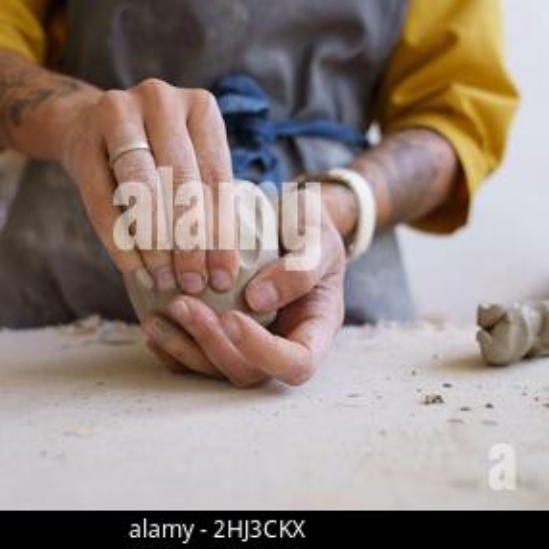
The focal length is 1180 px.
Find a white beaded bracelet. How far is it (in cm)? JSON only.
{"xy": [361, 206], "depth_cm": 56.4}
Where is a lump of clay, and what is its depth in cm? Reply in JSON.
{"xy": [250, 262], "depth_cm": 47.3}
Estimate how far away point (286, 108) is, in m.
0.636
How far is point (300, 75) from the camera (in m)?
0.638
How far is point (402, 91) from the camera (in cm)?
67.7
